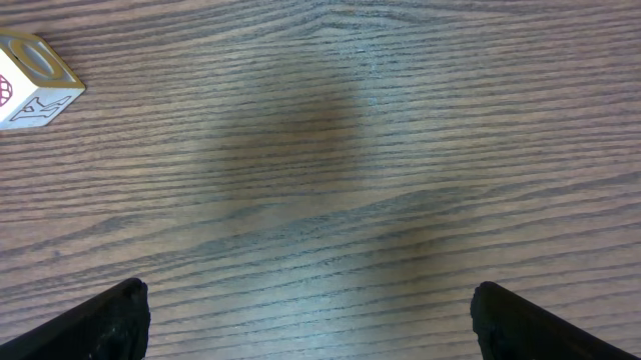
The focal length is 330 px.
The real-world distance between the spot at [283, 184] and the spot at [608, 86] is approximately 6.3 in.
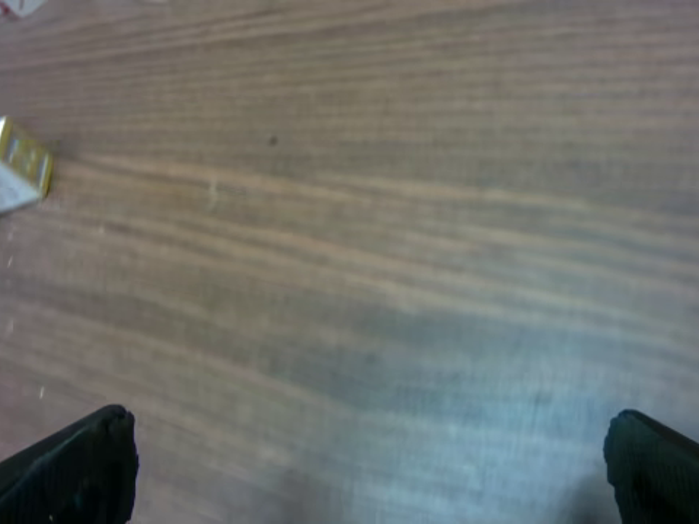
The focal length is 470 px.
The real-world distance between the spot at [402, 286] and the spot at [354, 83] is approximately 4.5 in.
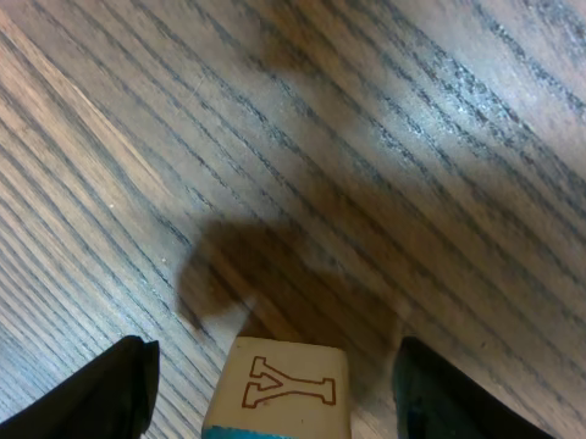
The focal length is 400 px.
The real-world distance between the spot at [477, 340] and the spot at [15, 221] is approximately 4.9 in.
